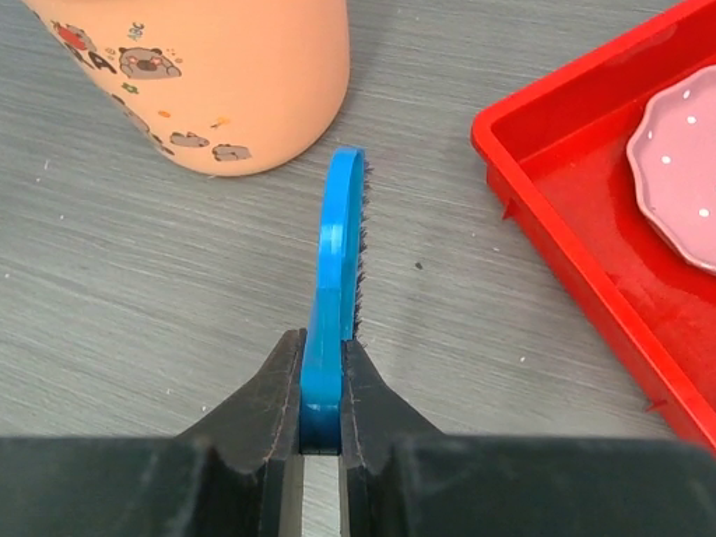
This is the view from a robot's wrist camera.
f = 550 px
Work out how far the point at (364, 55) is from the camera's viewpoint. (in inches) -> About 21.0 inches
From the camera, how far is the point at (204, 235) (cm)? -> About 48.2 centimetres
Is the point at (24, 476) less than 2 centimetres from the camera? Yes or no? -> No
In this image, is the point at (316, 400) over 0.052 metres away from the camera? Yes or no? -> Yes
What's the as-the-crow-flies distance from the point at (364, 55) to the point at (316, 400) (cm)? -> About 48.3 centimetres
